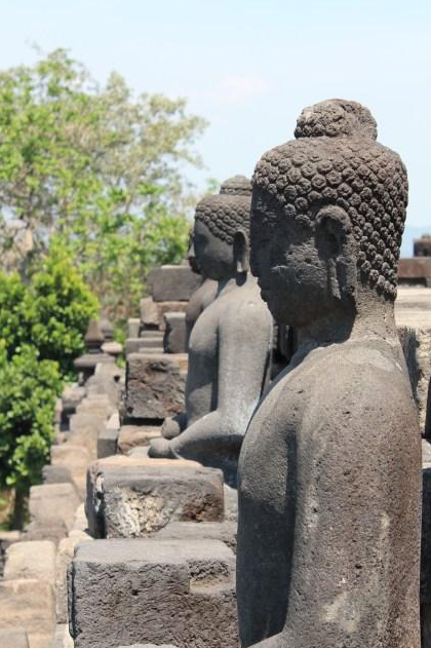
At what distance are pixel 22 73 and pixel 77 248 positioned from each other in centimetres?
623

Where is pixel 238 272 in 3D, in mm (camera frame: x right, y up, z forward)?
(102, 228, 9703)

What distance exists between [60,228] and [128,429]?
113 ft

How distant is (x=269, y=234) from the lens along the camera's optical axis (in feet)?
15.2

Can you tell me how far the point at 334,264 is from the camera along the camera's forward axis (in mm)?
4486

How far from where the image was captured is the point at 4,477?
103ft

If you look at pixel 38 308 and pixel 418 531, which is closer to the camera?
pixel 418 531

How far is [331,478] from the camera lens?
4085 millimetres

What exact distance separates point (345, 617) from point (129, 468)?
4.06 metres

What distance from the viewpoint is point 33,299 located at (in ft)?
117

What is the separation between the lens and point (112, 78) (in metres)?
53.6

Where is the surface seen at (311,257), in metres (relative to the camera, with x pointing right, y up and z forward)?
(0.20, 0.14, 4.52)

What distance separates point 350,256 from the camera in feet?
14.6

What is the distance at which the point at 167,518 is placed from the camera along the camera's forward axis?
25.0 ft

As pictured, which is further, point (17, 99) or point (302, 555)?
point (17, 99)

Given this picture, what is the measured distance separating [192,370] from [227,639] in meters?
3.58

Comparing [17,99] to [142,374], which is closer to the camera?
[142,374]

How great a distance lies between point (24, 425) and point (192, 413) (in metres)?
22.6

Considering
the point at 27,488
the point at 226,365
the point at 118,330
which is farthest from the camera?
the point at 118,330

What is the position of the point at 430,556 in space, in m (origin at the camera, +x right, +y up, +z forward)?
(0.52, -0.57, 5.33)

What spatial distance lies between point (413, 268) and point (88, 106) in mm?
24654

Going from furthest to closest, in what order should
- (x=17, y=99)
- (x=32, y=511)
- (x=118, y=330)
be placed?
(x=17, y=99)
(x=118, y=330)
(x=32, y=511)

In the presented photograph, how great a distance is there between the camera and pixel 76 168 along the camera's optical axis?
47.0 meters
